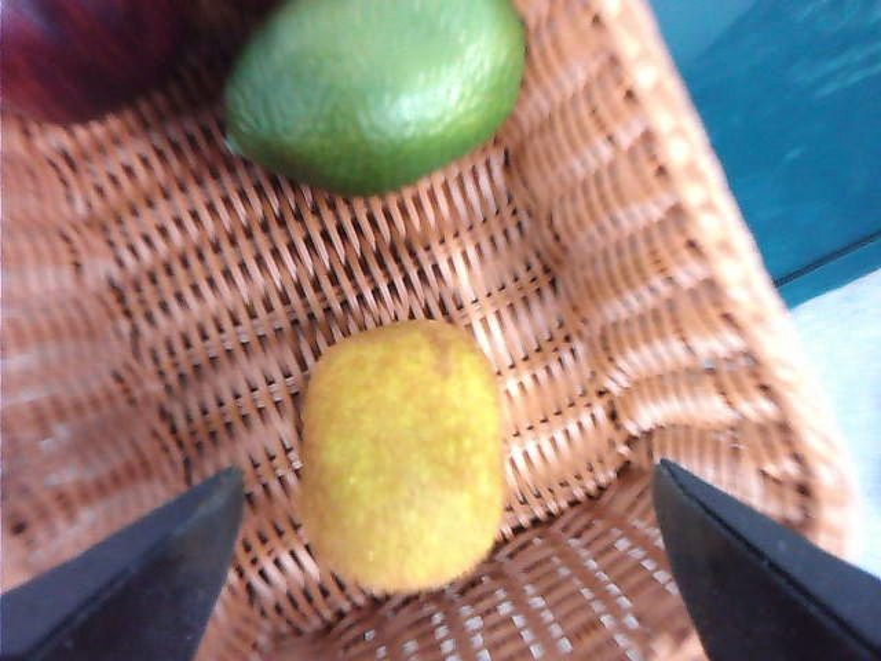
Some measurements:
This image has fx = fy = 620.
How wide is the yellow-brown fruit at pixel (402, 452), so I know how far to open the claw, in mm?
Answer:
52 mm
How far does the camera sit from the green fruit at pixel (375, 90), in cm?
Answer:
15.3 cm
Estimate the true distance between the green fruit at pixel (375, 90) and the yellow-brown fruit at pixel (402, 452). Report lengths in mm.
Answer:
88 mm
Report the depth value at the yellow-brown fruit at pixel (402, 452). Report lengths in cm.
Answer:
15.0 cm
